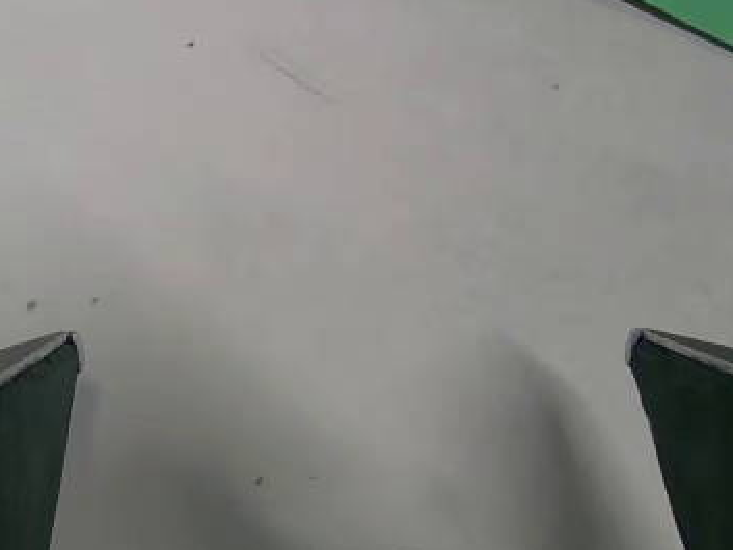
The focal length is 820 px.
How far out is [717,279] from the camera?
0.464 feet

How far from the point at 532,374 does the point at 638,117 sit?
6.3 cm

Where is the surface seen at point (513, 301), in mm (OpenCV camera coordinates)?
(24, 4, 135)

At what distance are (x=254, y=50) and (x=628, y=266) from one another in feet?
0.268

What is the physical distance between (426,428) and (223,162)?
60mm

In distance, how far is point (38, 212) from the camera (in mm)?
137

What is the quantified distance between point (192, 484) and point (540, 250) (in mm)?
70

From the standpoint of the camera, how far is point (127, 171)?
144 millimetres

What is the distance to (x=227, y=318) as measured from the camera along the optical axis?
0.129 metres

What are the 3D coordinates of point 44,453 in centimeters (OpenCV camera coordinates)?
(-3.5, 1.9, 8.5)

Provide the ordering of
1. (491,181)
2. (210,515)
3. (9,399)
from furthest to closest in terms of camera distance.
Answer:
(491,181), (210,515), (9,399)

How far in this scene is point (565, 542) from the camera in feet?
0.369

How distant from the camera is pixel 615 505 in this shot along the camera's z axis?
116 mm

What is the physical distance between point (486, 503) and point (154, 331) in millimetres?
56

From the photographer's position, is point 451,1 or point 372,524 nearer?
point 372,524

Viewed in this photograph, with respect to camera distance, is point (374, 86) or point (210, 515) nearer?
point (210, 515)

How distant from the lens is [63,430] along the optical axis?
92 mm

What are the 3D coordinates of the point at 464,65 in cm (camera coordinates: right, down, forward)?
(1.9, -4.1, 16.5)

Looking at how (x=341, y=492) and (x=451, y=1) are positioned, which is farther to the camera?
(x=451, y=1)

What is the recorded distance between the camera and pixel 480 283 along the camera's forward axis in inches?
5.38

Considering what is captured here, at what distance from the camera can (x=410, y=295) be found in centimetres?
13.4

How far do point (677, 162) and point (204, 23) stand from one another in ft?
0.314

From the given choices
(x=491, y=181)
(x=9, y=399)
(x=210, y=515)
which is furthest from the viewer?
(x=491, y=181)
